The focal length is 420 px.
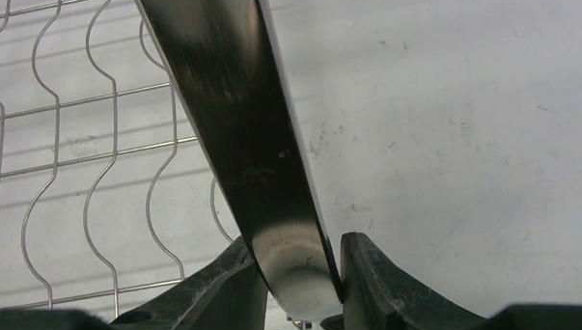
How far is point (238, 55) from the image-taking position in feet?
0.262

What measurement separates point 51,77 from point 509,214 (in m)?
0.355

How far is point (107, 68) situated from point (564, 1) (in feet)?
1.156

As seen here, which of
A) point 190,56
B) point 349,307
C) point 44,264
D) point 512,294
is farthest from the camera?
point 44,264

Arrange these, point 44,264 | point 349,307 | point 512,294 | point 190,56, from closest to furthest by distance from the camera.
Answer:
point 190,56
point 349,307
point 512,294
point 44,264

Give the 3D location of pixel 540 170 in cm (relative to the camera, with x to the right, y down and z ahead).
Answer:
(16.2, 0.3, 26.2)

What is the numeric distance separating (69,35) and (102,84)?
63 mm

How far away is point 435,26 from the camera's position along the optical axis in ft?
1.024

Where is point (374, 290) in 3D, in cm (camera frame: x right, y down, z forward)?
(1.8, 2.7, 8.8)

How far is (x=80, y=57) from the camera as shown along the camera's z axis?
1.147 ft

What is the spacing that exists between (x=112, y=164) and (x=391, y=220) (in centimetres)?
20.2

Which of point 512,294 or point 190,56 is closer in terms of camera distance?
point 190,56

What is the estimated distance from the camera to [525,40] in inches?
11.71

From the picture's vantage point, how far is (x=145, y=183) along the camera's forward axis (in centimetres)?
30.0

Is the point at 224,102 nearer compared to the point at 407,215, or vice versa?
the point at 224,102

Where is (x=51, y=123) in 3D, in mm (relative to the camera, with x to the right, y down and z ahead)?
(-183, -31, 330)

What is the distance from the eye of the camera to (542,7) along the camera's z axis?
305mm

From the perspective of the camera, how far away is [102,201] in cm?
30.0

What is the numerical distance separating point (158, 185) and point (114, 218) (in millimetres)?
37

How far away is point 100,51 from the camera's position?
0.349 metres

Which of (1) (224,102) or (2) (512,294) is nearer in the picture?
(1) (224,102)

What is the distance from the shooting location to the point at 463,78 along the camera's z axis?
0.294 m

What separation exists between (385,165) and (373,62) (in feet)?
0.267
